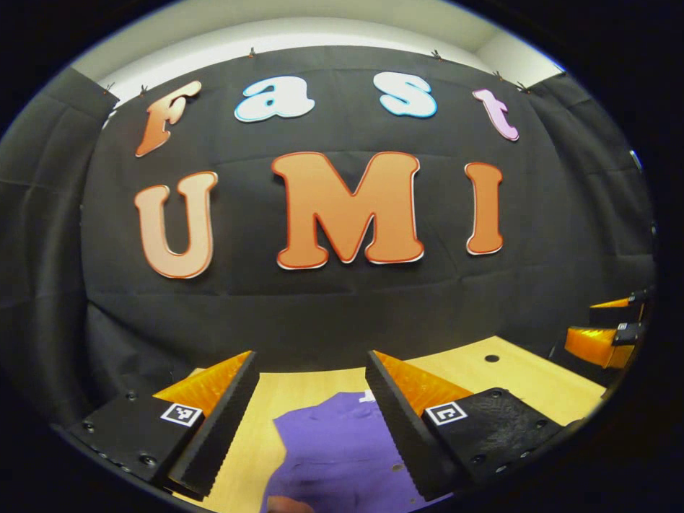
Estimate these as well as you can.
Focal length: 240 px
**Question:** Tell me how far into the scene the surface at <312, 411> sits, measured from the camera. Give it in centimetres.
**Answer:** About 47 centimetres from the camera.

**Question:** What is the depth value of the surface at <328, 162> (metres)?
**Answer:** I'd estimate 0.54 metres.

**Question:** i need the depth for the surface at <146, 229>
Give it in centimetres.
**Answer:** Somewhere near 52 centimetres.

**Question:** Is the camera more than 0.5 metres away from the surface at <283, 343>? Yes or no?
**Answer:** yes

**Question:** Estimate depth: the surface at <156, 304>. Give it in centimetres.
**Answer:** I'd say 56 centimetres.

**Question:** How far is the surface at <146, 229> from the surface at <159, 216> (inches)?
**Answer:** I get 3 inches.

